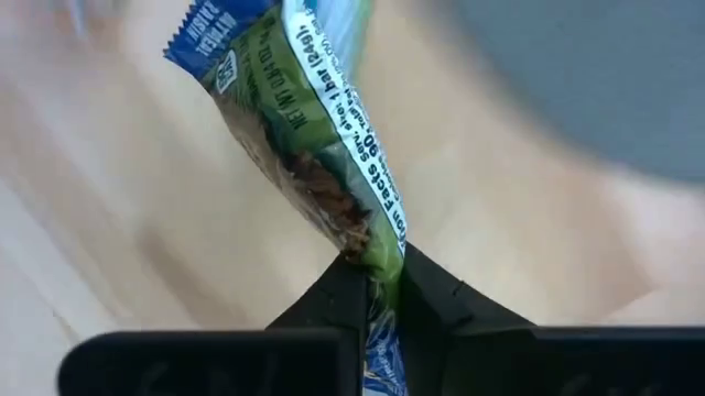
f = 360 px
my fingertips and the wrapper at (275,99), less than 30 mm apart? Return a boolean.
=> false
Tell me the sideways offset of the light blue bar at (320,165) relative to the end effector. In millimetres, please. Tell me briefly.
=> Maybe 17 mm to the left.
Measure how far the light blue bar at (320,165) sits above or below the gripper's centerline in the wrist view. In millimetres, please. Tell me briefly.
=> The light blue bar at (320,165) is 36 mm up.
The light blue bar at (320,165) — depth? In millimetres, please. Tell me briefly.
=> Close to 73 mm.
